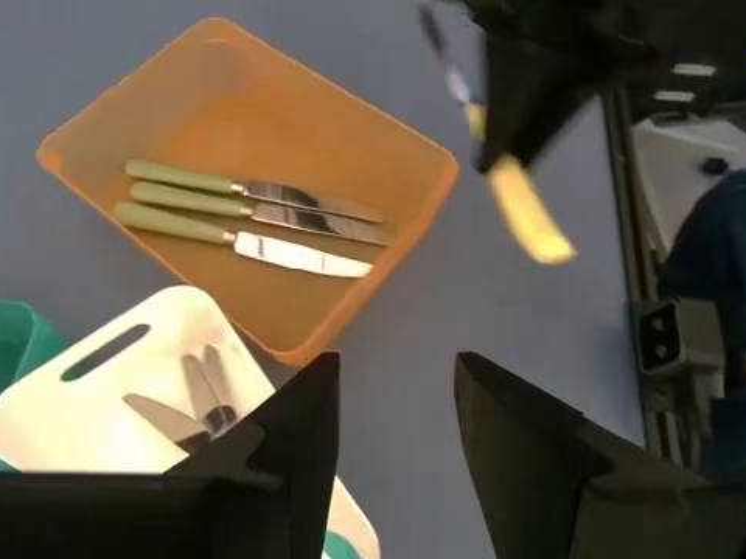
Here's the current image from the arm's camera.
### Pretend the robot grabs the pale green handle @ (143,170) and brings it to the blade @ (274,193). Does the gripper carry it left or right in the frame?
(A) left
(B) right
B

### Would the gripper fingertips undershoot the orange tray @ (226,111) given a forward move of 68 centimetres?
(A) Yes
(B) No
B

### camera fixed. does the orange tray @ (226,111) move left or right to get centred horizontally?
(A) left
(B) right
B

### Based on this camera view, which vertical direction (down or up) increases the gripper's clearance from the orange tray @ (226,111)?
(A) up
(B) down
B

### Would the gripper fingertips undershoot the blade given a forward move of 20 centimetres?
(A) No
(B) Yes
B

